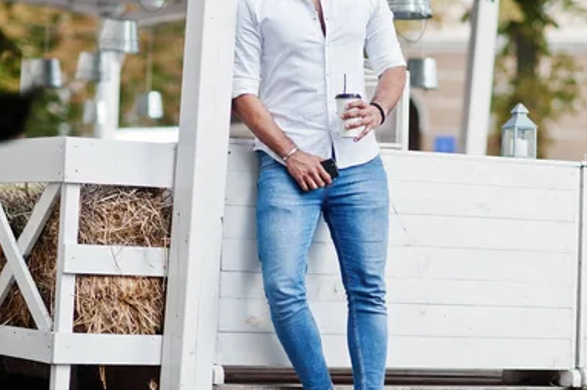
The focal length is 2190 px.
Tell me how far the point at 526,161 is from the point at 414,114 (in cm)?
1648

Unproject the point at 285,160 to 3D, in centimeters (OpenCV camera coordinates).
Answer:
(-3, -13, 839)

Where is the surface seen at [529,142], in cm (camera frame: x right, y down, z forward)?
(108, -24, 1002)

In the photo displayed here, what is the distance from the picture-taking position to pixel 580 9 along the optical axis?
31.3 meters

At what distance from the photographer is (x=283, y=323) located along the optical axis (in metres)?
8.39

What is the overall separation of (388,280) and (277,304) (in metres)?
0.89

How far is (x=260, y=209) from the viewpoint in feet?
27.8

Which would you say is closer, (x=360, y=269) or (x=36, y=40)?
(x=360, y=269)

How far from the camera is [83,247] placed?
8.54m

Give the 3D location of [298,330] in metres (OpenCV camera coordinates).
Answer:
(0.02, 0.52, 8.40)

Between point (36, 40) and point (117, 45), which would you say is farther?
point (36, 40)

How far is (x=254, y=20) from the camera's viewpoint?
8600 mm

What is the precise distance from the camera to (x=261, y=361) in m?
8.81

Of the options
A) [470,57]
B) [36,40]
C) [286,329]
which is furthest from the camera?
[36,40]

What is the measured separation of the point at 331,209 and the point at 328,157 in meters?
0.22

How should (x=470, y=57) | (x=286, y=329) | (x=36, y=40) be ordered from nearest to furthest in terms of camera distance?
1. (x=286, y=329)
2. (x=470, y=57)
3. (x=36, y=40)

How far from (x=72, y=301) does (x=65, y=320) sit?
0.26 ft

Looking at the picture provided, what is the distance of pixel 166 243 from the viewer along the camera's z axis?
28.7ft

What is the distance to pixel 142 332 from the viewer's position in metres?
8.70

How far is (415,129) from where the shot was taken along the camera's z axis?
22.9 metres

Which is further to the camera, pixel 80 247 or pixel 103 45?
pixel 103 45

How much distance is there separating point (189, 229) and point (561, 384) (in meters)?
2.08

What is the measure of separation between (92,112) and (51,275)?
15.4 m
